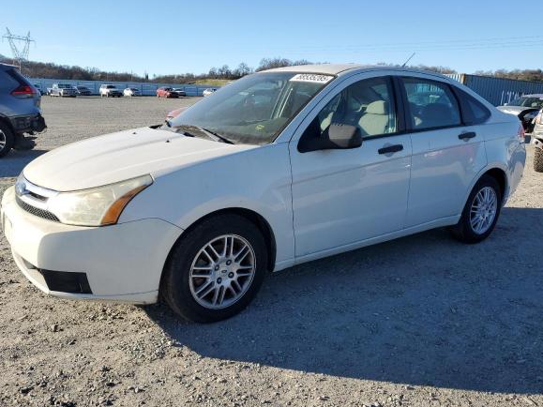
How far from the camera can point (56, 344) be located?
10.1 ft

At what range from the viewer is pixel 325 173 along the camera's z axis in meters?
3.65

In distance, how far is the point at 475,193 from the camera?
497 cm

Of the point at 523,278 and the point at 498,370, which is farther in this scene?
the point at 523,278

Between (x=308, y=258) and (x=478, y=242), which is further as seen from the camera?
(x=478, y=242)

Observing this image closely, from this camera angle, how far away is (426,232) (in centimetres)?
551

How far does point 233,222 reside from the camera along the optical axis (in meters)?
3.27

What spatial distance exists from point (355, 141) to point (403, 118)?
3.20 feet

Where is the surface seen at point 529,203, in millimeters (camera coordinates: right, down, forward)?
(3629, -7, 7100)

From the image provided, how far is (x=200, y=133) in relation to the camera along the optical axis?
12.7 ft

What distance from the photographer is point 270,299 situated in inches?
149

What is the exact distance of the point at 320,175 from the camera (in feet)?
11.9

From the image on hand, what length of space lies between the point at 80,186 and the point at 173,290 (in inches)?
33.5

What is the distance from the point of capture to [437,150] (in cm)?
441

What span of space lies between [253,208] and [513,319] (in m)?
2.02

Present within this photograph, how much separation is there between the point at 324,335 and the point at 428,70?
2.85 metres

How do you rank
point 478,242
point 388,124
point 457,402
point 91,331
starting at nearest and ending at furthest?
point 457,402, point 91,331, point 388,124, point 478,242

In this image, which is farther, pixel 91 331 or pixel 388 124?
pixel 388 124

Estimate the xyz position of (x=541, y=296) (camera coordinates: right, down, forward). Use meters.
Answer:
(2.14, 0.74, 3.99)

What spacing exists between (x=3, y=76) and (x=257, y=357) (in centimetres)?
887

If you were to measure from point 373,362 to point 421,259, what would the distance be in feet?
6.30

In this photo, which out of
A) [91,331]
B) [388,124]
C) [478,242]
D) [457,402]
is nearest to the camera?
[457,402]

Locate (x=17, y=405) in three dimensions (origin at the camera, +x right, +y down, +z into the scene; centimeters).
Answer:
(-126, 100, 250)
